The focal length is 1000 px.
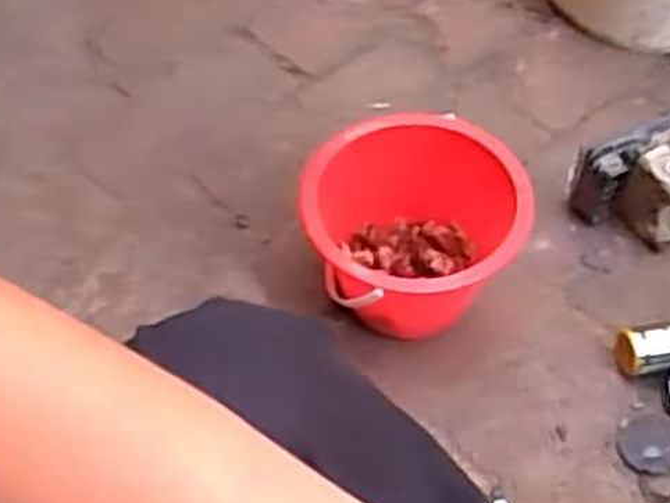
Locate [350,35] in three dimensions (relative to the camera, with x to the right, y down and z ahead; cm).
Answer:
(1.6, -22.9, 111.4)

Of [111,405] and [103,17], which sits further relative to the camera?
[103,17]

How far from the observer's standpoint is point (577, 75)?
3.508 feet

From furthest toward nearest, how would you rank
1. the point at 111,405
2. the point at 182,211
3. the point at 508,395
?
the point at 182,211 > the point at 508,395 > the point at 111,405

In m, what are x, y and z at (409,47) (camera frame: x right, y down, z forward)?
(0.079, -0.215, 1.108)

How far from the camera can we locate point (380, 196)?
0.889 meters

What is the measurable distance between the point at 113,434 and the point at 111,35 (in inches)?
34.91

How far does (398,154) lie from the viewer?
2.860ft

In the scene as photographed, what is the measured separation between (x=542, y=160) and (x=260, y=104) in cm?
29.0

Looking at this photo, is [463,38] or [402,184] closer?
[402,184]

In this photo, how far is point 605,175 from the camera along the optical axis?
2.964 feet

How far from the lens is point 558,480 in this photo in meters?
0.821

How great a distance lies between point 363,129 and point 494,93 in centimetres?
23.9

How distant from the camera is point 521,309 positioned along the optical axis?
90.2 centimetres

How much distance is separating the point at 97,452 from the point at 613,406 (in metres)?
0.630

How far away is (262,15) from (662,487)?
0.651 meters

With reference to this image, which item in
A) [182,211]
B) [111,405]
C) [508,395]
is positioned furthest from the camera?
[182,211]

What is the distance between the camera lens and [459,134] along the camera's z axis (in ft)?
2.840

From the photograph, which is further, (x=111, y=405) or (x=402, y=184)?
(x=402, y=184)

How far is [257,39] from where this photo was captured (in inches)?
43.85

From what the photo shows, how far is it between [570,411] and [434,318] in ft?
0.465

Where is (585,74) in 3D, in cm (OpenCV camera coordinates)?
(25.7, -17.9, 106.8)

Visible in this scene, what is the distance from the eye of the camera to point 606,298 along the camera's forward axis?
0.916 meters
